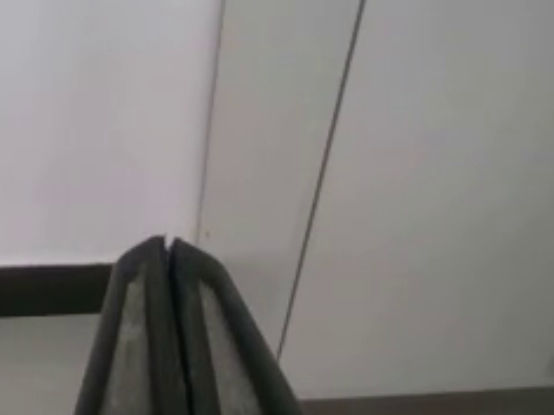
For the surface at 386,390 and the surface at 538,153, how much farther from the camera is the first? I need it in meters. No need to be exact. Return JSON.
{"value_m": 0.10}
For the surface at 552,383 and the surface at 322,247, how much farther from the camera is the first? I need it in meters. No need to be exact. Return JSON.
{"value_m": 0.16}
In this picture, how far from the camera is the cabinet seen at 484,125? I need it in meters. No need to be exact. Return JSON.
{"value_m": 0.48}
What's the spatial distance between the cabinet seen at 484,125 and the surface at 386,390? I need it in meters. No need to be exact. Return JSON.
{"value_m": 0.23}
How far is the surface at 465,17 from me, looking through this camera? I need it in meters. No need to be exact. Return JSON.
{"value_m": 0.43}
